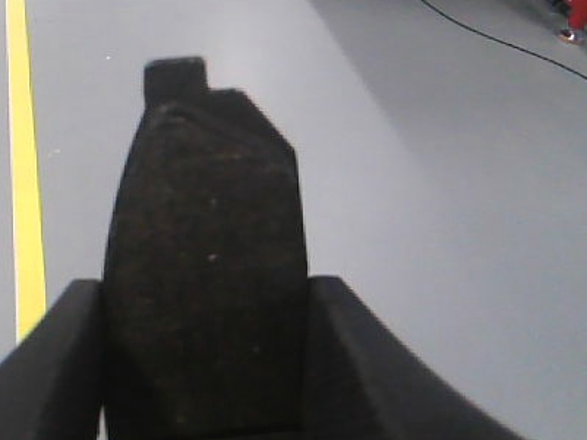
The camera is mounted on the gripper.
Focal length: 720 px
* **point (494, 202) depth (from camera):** 189 centimetres.
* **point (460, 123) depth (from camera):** 213 centimetres.
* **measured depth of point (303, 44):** 230 centimetres.
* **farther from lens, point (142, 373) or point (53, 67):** Point (53, 67).
